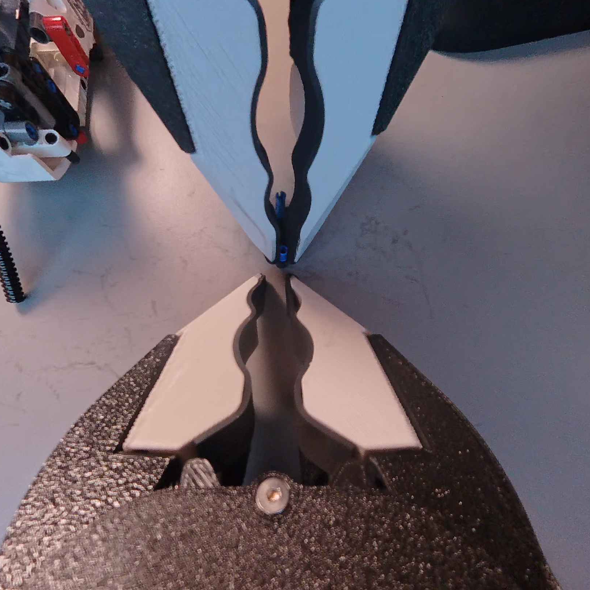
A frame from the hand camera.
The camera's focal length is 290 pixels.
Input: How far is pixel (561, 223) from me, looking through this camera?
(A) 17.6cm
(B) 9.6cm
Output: A
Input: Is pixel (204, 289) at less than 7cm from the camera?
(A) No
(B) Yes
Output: A
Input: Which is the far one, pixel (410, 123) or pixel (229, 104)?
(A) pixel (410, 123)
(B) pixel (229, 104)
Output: A
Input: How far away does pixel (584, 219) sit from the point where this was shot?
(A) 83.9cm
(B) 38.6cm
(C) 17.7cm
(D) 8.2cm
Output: C
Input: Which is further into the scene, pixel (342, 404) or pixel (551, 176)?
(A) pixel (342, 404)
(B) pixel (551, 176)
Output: B
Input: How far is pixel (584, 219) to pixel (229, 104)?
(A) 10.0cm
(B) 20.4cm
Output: B
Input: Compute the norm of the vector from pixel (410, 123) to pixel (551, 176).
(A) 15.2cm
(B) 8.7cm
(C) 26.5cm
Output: B
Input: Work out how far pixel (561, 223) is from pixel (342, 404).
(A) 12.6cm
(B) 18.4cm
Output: B
